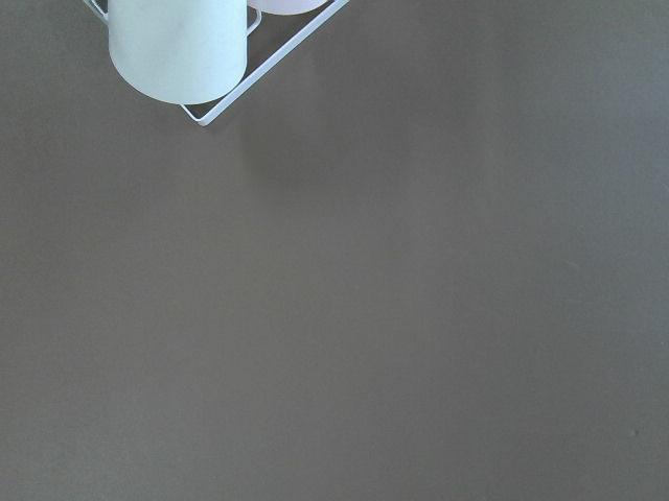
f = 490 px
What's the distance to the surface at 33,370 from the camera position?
36.4 centimetres

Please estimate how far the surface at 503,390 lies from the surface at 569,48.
26.5 centimetres

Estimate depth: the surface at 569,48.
36.8 centimetres

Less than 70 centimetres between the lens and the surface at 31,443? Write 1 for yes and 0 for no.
1

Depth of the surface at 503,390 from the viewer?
36.8 centimetres

